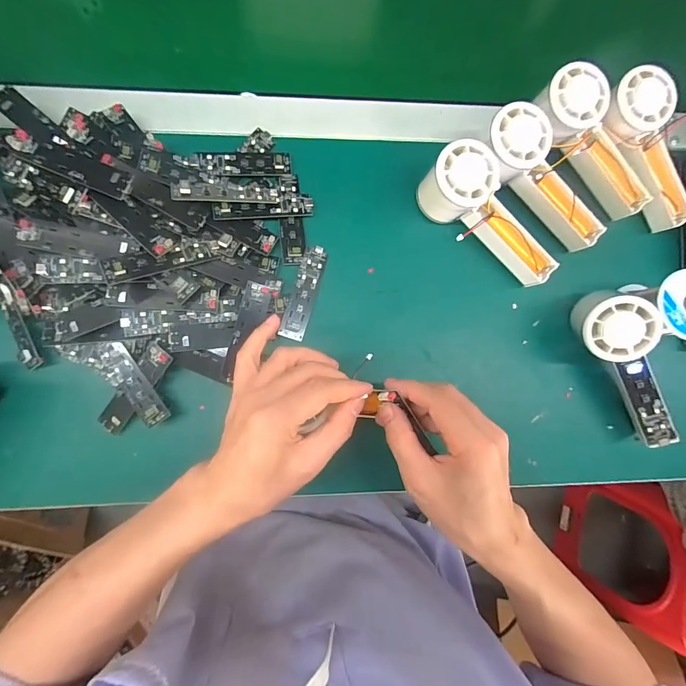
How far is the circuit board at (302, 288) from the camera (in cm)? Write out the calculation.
Edge pixels: (318, 246), (289, 339)
Real size ≈ 9.3 cm
Size in the image = √((318 - 289)² + (339 - 246)²) = 97 px
Focal length ≈ 380 px
Distance from the camera = focal length × real size / size in the image = 380 × 9.3 / 97 = 36.4 cm
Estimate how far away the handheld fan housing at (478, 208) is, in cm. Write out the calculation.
Edge pixels: (427, 173), (558, 266)
Real size ≈ 14.9 cm
Size in the image = √((558 - 427)² + (266 - 173)²) = 161 px
Distance from the camera = focal length × real size / size in the image = 380 × 14.9 / 161 = 35.2 cm
